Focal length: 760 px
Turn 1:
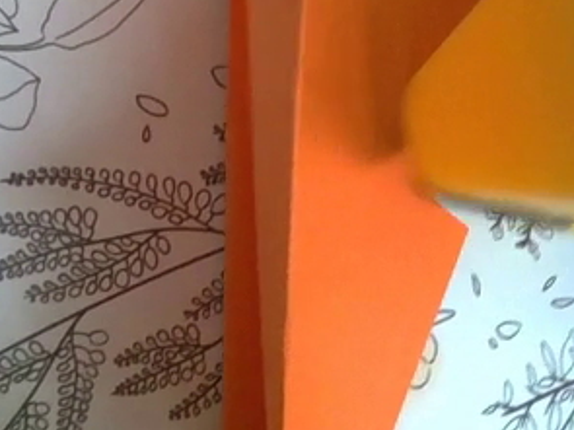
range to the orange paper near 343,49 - 114 millimetres
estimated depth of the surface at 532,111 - 85 millimetres
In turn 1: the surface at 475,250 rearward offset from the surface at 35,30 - 30 millimetres
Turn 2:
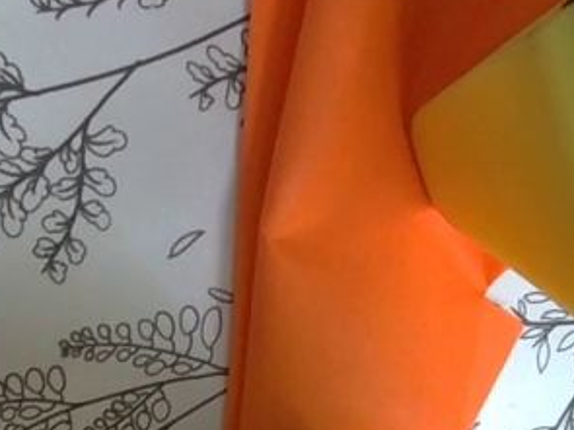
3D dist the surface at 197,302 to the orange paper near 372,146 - 29 millimetres
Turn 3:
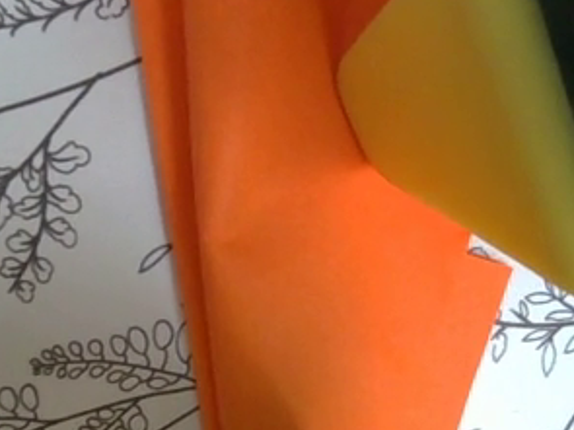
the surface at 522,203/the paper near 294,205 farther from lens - the paper near 294,205
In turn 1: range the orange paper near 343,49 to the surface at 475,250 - 39 millimetres
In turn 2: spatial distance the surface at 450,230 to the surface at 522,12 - 31 millimetres
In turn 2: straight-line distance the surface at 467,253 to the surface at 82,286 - 52 millimetres
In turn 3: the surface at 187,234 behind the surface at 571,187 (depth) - 27 millimetres
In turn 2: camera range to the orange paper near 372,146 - 96 millimetres
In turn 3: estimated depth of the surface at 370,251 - 95 millimetres
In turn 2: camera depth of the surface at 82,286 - 85 millimetres
